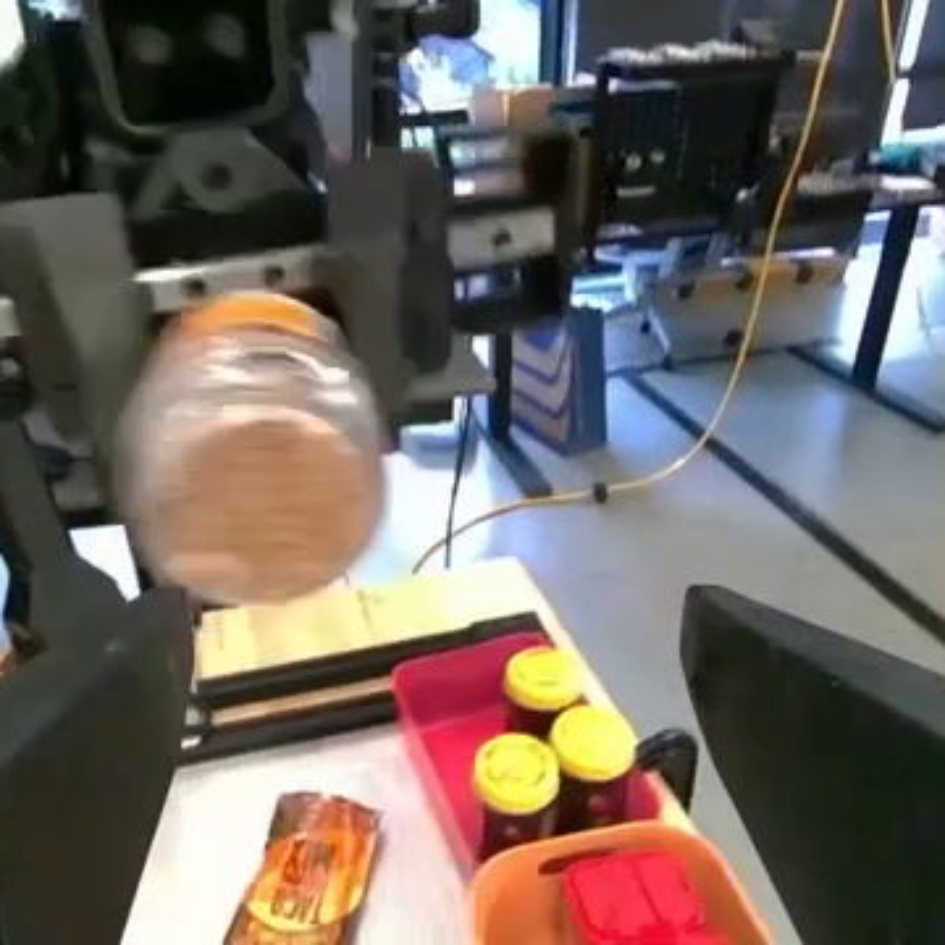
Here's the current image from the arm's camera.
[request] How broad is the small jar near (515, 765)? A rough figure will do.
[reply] Around 45 mm across.
